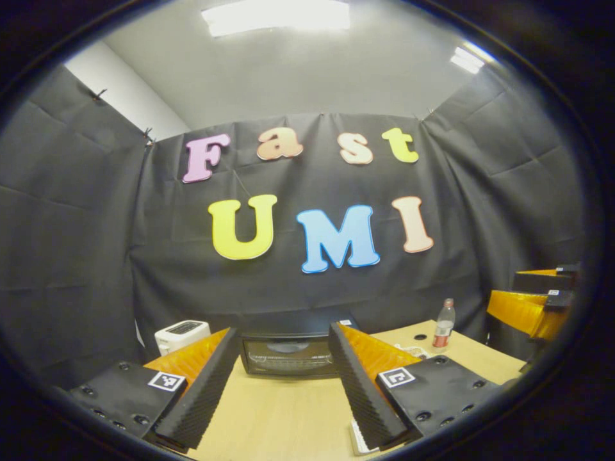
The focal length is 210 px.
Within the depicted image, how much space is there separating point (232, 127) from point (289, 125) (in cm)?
39.0

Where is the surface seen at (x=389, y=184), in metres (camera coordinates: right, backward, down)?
(0.461, -1.045, -0.284)

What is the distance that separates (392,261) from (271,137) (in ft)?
3.380

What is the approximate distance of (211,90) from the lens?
174.1 centimetres

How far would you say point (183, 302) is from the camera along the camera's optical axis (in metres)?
0.811

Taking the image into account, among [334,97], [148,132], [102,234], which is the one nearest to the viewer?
[102,234]

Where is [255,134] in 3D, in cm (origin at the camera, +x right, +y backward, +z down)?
(-30.3, -112.9, -69.4)

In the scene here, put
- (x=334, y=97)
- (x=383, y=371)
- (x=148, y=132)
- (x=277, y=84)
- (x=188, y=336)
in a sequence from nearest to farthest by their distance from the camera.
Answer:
(x=383, y=371), (x=188, y=336), (x=148, y=132), (x=277, y=84), (x=334, y=97)

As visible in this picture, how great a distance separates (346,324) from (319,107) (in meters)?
2.729

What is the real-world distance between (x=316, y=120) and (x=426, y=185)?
2.693ft

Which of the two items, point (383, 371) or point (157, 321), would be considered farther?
point (157, 321)

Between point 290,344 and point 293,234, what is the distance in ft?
1.865

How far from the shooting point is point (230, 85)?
5.683 feet

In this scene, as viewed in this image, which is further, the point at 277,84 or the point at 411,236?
the point at 277,84

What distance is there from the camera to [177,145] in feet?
3.554

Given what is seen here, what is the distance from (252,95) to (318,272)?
2471mm

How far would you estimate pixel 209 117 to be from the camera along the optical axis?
2.197 metres

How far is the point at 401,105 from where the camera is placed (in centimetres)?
186.3

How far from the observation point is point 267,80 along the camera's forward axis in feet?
5.757

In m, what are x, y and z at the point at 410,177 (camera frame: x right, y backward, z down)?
(0.618, -1.062, -0.352)

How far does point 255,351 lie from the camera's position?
19.80 inches

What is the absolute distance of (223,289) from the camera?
854 millimetres

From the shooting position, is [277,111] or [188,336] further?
[277,111]
